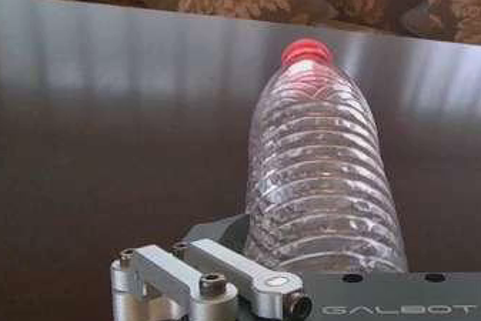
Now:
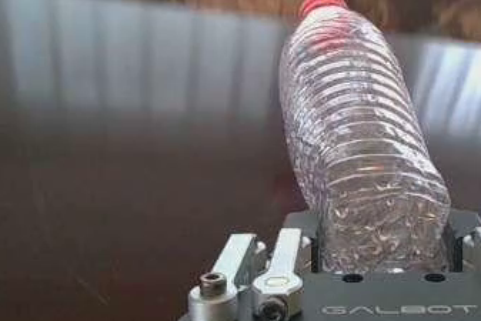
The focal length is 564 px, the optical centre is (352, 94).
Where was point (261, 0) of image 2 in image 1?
out of view
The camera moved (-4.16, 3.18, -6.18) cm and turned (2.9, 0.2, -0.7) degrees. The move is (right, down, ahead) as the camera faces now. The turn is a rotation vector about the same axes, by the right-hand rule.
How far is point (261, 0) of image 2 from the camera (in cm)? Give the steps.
Same point in image 1: out of view, so can't triangulate
Depth ≈ 131.0 cm
